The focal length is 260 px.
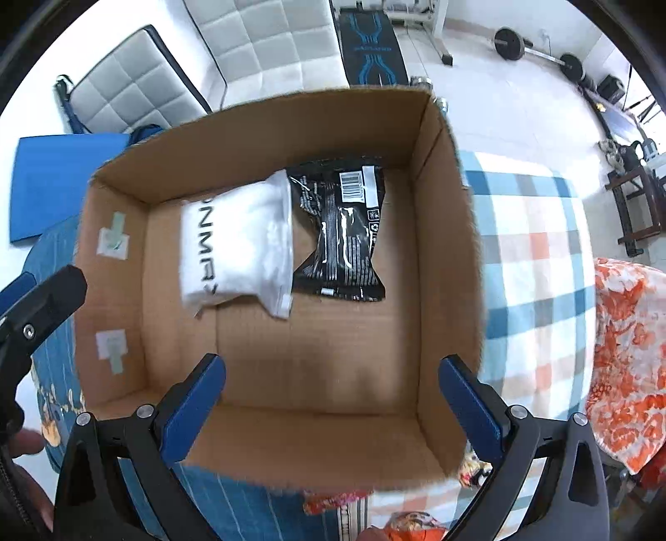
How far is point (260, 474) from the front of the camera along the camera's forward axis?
0.400 ft

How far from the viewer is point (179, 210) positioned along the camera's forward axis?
0.24m

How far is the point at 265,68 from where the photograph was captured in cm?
59.8

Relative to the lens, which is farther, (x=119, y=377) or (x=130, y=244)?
(x=130, y=244)

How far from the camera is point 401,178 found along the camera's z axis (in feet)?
0.69

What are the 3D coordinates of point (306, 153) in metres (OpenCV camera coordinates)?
(-0.022, -0.114, 0.205)

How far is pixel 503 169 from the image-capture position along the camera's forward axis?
0.677ft

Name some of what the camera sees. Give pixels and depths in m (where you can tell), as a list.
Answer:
- orange patterned cloth (624, 353)
- checked cloth (536, 271): 0.195 m
- white packet (237, 249): 0.189 m
- box (450, 233): 0.133 m
- black packet (345, 233): 0.202 m

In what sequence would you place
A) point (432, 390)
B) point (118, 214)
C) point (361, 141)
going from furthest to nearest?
point (118, 214) > point (361, 141) > point (432, 390)

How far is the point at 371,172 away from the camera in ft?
0.66

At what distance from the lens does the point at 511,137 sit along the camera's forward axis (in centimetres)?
90.4

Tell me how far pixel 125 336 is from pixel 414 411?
1.056 feet

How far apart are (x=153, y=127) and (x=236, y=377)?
0.81 meters

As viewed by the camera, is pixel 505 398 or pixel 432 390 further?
pixel 505 398

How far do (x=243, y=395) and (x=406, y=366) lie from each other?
0.15m

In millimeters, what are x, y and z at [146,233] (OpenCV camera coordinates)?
(-221, -59, 245)

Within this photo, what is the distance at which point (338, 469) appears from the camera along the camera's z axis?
0.13 metres

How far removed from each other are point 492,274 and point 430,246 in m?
0.08
